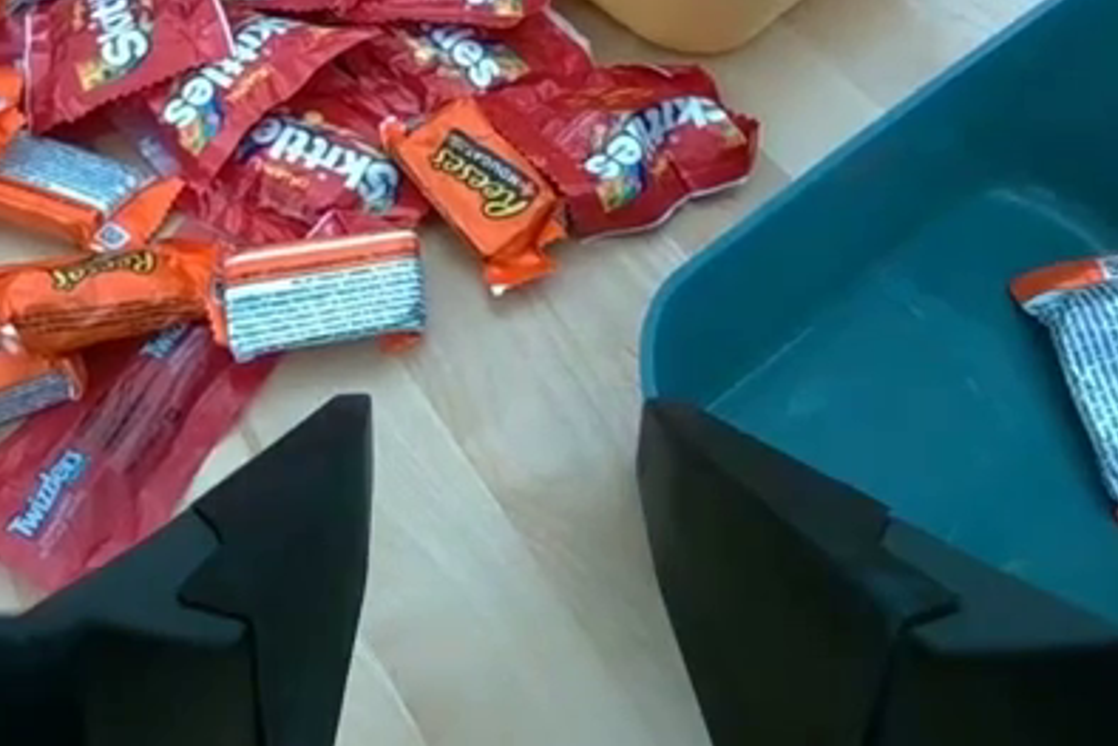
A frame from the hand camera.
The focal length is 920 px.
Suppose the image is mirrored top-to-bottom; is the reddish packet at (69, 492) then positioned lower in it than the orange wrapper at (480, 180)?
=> No
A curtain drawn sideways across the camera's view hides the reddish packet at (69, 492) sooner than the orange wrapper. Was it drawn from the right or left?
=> Left
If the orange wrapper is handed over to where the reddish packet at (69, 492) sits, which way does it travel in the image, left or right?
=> Left
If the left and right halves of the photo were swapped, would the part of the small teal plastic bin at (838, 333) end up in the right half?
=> No
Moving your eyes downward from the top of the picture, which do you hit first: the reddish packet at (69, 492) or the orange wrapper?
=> The orange wrapper
